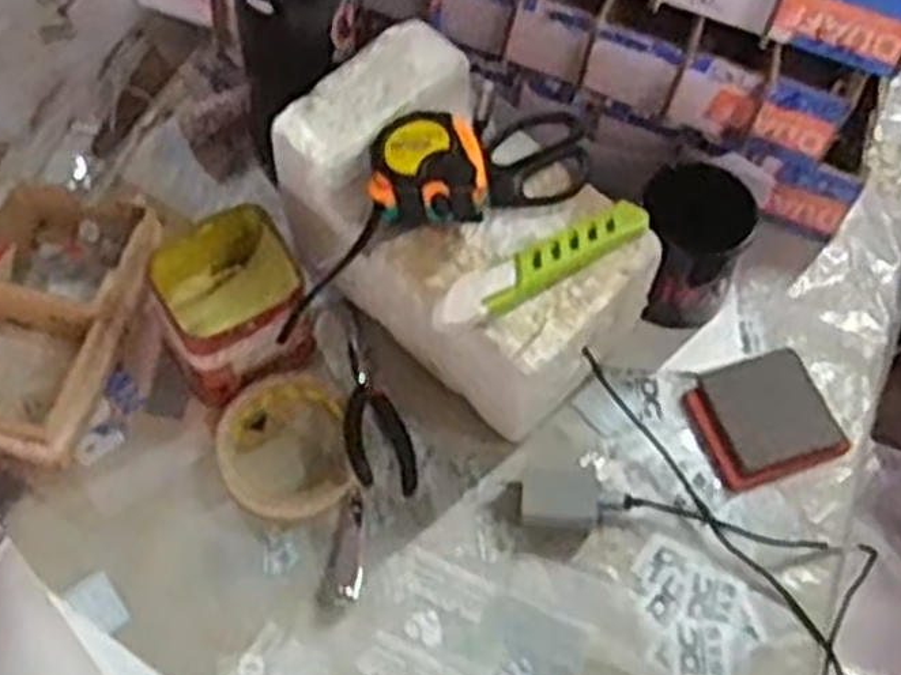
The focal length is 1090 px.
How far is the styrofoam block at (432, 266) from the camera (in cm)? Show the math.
Endpoints: (291, 104), (580, 385)
Physical size ≈ 27.4 cm
Size in pixels = √((580 - 291)² + (385 - 104)²) = 403 px
Distance from the camera = focal length · physical size / size in pixels = 1090 · 27.4 / 403 = 74.1 cm
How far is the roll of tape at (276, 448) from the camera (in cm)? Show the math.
Endpoints: (284, 373), (284, 526)
Physical size ≈ 10.0 cm
Size in pixels = 526 - 373 = 153 px
Distance from the camera = focal length · physical size / size in pixels = 1090 · 10.0 / 153 = 71.2 cm
